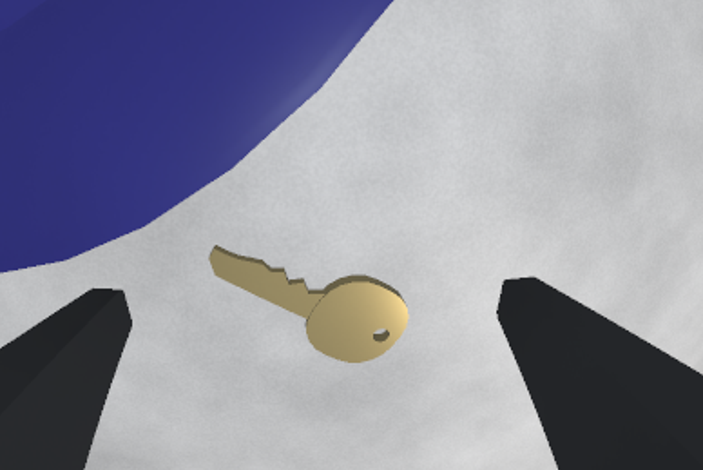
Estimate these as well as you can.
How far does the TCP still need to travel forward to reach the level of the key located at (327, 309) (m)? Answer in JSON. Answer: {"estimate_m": 0.006}
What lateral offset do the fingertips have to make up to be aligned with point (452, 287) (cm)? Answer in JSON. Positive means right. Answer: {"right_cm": 3.3}
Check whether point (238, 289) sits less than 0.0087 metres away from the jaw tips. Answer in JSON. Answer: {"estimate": false}
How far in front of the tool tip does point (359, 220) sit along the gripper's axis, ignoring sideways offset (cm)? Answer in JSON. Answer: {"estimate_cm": 1.0}
